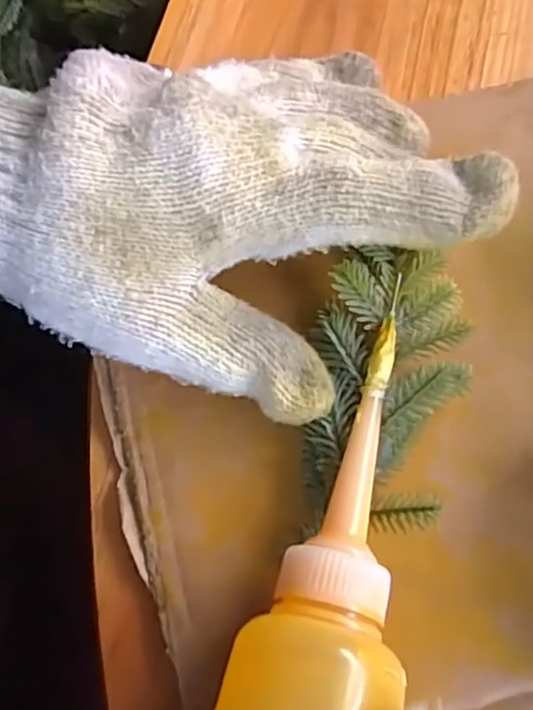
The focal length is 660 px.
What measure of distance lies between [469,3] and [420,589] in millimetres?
242

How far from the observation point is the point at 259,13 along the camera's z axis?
28.6 cm

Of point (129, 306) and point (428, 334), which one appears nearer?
point (129, 306)

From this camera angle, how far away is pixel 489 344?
23.0cm

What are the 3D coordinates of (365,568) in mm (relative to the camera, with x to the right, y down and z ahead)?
(25, 54, 166)

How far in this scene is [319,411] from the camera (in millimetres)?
199

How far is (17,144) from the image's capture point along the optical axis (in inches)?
7.38

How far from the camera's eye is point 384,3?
28.4 cm

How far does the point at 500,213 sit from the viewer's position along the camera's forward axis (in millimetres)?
190

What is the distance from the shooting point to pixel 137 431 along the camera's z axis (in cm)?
22.0

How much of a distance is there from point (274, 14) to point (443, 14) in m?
0.072

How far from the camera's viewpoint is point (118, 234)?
17.9cm

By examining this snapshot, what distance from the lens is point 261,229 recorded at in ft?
0.605

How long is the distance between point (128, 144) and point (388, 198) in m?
0.072

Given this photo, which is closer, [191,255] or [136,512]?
[191,255]

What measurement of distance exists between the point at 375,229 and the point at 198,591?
12.0 cm

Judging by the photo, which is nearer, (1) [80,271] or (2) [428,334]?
(1) [80,271]

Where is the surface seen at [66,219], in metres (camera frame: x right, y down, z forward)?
(-0.053, -0.036, 0.178)

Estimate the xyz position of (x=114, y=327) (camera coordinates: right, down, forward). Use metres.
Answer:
(-0.043, -0.008, 0.191)

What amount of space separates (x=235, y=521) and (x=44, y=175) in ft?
0.376

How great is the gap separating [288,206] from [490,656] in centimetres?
14.3
